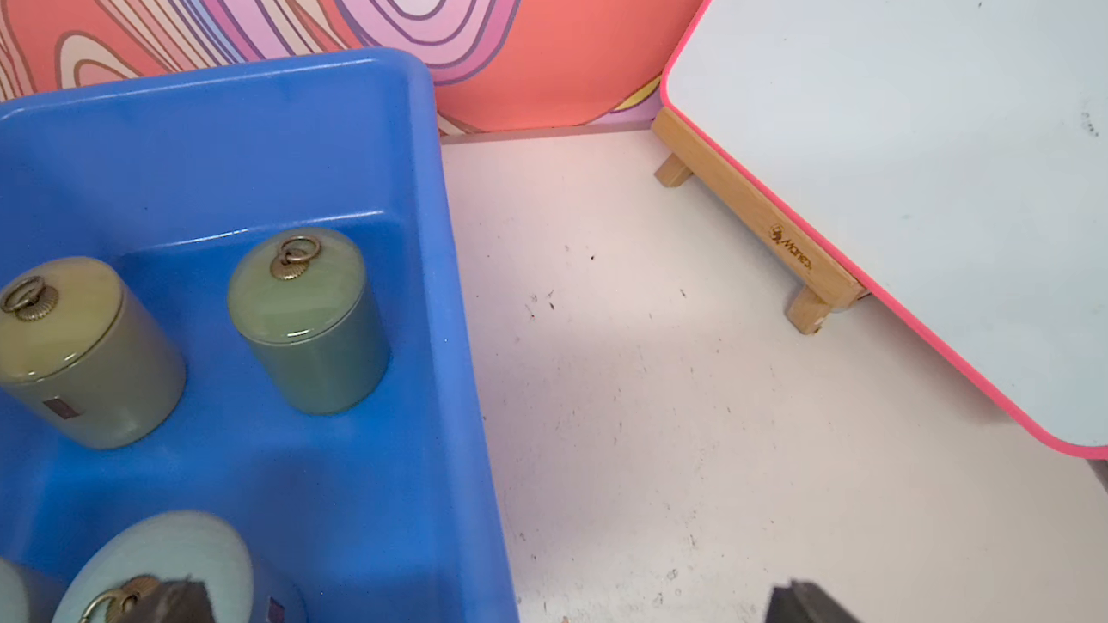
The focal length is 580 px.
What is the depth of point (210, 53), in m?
0.519
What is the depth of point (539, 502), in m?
0.340
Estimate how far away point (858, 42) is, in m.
0.367
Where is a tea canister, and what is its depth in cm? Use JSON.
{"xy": [70, 344], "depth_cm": 31.6}
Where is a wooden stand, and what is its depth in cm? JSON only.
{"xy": [832, 290], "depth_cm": 36.7}
